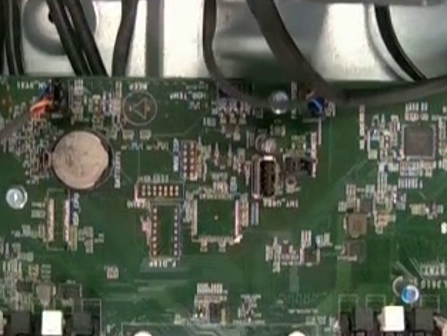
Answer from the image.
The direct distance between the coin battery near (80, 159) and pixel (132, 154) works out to 1.9 centimetres.
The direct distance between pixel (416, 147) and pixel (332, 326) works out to 7.2 centimetres.
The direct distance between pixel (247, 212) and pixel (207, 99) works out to 4.3 centimetres.
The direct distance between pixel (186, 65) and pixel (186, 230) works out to 6.4 centimetres.
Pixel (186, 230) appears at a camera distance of 20.5 centimetres.
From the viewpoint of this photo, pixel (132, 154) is 20.3 centimetres away.
